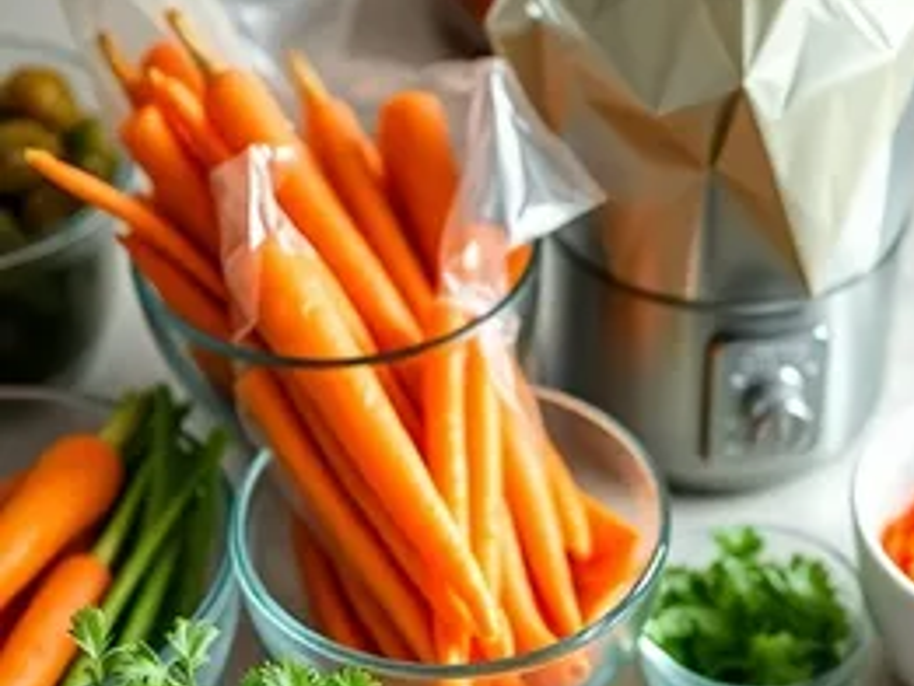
depth of pixel 397,299
Measure in inches.
45.0 inches
Check whether the distance from the camera to the bunch of carrot at 355,428 is below 25 inches. Answer yes or no.
No
Camera distance of the orange carrot at 369,428? Measure in inches.
43.8 inches
What's the 3D distance the orange carrot at 369,428 to the bunch of carrot at 355,428? Measure in inches.
0.2 inches
Could you estimate how far pixel 523,218 is from the camera? Measure in inches.
44.7 inches
what is distance of pixel 26,586 to the camera
Measure in inches.
44.6 inches
